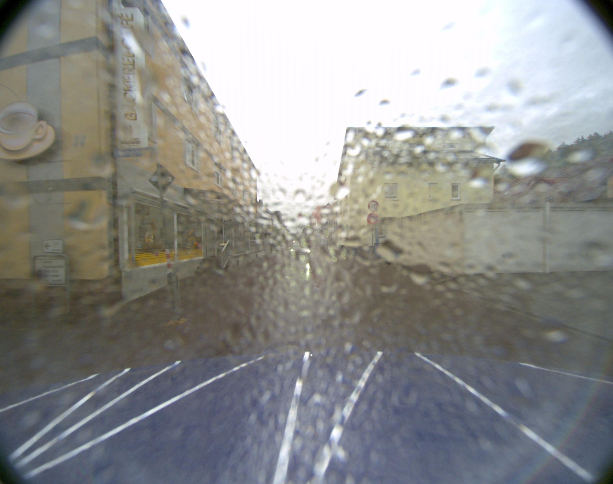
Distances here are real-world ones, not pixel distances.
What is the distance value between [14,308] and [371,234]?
59.1 feet

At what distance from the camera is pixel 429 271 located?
9.06 meters

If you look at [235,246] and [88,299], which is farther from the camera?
[235,246]

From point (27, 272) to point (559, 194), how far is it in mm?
38445

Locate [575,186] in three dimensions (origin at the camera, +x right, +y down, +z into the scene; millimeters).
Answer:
(28683, -6233, 23033)

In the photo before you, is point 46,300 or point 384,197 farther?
point 384,197

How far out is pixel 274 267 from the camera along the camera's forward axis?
13.0 m

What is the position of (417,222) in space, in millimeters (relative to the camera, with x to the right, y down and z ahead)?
(5035, -998, 9909)

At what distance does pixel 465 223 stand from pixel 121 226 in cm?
1033

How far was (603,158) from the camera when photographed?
74.8ft

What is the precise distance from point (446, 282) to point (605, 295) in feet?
11.4

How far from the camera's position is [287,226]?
7576 cm

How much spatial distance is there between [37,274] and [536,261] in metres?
14.4

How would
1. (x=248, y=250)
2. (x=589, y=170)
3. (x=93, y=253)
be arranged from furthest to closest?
(x=589, y=170) → (x=248, y=250) → (x=93, y=253)

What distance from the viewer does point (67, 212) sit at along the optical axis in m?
5.21

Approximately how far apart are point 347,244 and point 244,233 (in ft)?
31.5

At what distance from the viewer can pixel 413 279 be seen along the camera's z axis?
10.4 m

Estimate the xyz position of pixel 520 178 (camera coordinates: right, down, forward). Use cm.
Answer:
(3149, -979, 3182)

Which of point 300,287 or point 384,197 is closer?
point 300,287

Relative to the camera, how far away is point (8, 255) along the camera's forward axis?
5.55 meters

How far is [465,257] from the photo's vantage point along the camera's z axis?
7.16 meters

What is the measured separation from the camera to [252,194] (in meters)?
22.8

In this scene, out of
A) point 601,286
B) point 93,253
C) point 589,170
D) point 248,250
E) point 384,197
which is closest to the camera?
point 93,253
